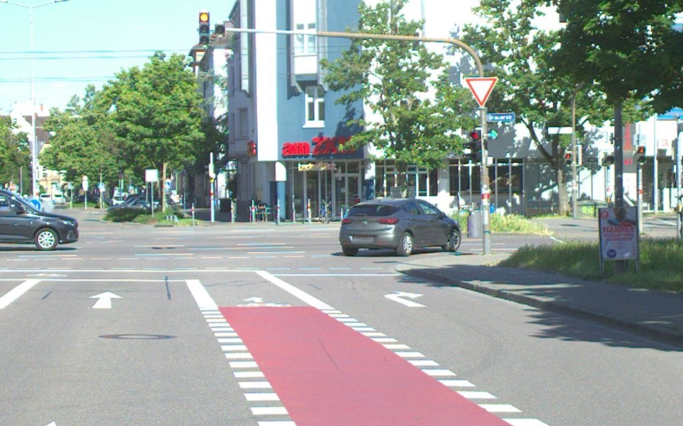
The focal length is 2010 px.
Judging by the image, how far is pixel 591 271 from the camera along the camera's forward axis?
1438 inches

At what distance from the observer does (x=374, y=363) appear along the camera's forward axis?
19.4 metres

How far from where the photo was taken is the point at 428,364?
19.5m

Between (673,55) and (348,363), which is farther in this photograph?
(673,55)

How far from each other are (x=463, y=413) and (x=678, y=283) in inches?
679

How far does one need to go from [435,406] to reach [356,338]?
25.0 ft

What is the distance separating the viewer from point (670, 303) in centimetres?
2771

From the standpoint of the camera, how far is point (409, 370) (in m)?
18.7

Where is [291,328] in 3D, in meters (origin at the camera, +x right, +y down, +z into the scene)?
(-0.61, 1.42, 24.88)

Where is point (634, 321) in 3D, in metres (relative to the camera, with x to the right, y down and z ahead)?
(3.59, 1.32, 24.51)

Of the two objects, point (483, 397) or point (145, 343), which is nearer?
point (483, 397)

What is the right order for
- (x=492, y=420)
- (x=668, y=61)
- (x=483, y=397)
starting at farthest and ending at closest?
(x=668, y=61)
(x=483, y=397)
(x=492, y=420)

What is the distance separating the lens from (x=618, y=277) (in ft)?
112

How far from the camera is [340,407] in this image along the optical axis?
15.4 metres

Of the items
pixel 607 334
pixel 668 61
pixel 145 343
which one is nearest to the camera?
pixel 145 343

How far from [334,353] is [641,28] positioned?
36.0ft

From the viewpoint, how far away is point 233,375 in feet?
59.7

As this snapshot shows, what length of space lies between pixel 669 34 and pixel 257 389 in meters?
14.0

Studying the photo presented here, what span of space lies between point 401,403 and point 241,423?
1.83m

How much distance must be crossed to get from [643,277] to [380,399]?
17659mm

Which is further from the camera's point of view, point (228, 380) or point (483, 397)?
point (228, 380)

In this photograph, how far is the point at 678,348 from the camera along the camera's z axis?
21.9 metres

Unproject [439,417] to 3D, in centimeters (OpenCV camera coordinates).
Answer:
(72, 149, 1468)
